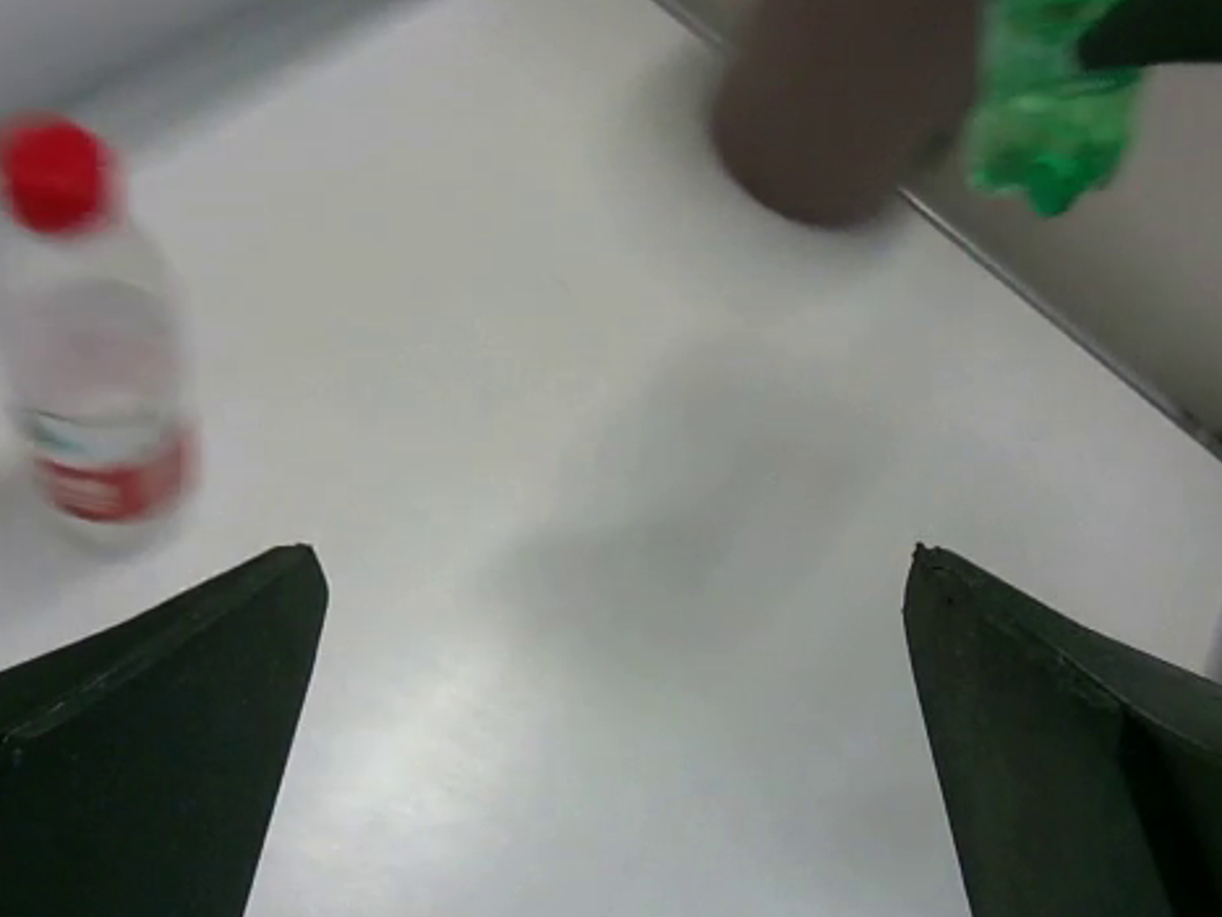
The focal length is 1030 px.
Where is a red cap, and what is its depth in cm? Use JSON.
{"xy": [50, 165], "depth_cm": 29.4}
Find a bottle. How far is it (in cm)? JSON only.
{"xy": [79, 299], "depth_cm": 32.4}
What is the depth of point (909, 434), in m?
0.666
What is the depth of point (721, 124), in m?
0.723
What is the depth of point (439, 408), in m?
0.559
